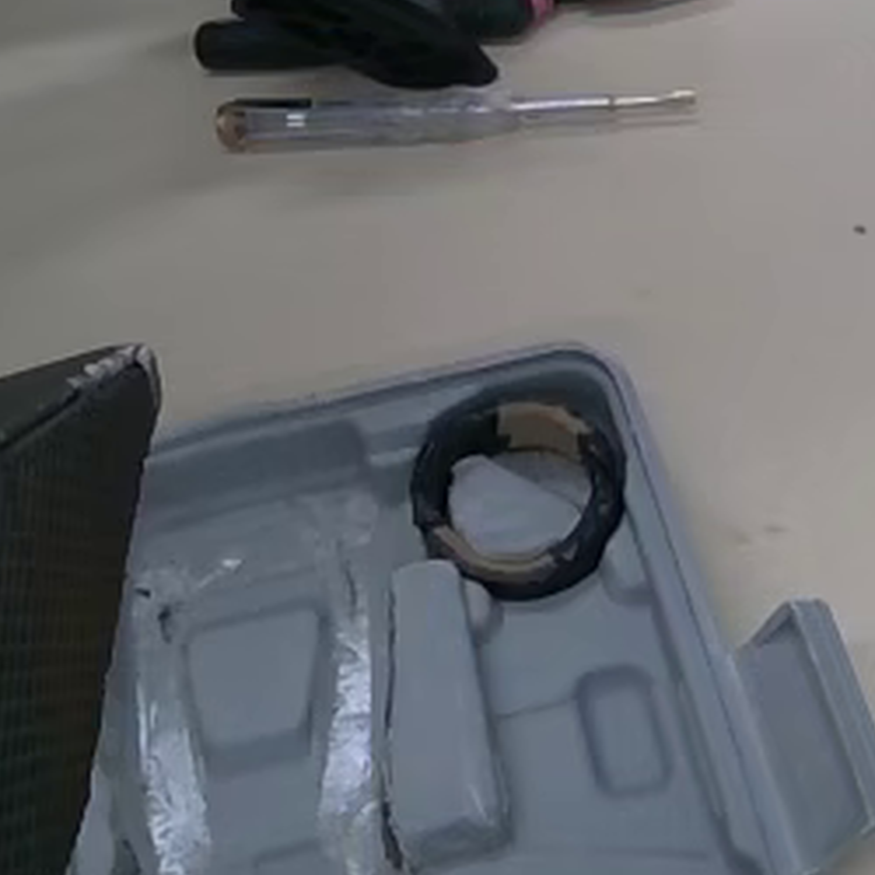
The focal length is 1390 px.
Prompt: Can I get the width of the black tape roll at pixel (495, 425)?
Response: 45 mm.

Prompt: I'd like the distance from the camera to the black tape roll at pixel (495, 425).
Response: 304 mm.

